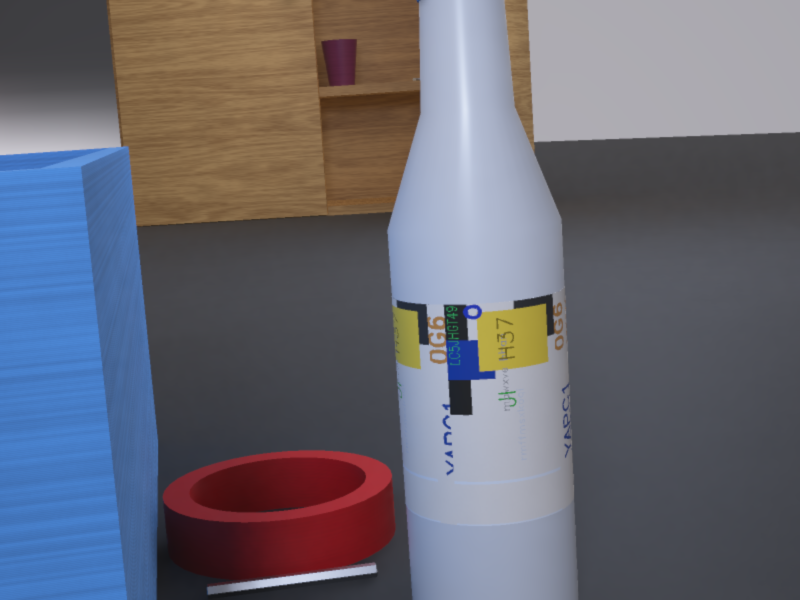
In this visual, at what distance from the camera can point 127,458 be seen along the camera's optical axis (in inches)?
13.56

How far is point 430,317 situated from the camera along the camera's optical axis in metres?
0.388

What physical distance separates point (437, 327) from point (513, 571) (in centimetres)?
8.6

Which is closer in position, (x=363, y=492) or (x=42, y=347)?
(x=42, y=347)

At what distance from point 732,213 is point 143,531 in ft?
4.956

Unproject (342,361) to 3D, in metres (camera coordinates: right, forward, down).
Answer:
(-0.043, 0.877, 0.046)

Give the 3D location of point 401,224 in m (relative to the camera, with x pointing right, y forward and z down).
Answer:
(0.001, 0.393, -0.025)

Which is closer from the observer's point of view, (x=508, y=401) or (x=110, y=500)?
(x=110, y=500)

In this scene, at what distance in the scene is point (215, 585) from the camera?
45.0 centimetres

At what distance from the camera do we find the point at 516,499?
1.288 feet

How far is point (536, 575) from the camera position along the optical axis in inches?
15.71

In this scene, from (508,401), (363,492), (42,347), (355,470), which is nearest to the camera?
(42,347)

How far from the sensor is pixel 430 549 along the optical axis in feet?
1.329

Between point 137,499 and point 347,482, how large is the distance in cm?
16.8

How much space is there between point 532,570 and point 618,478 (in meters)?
0.174

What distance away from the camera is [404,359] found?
1.317ft

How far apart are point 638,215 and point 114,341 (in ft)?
5.183

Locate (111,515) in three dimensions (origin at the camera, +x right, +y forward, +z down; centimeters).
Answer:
(-6.8, 28.0, 5.1)

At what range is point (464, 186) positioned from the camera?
382mm

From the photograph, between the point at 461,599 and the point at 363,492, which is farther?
the point at 363,492

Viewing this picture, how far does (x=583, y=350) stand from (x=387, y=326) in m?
0.210

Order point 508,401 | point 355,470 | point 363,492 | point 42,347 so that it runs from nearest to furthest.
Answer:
point 42,347 → point 508,401 → point 363,492 → point 355,470

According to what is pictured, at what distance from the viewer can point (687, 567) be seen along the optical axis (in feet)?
1.475
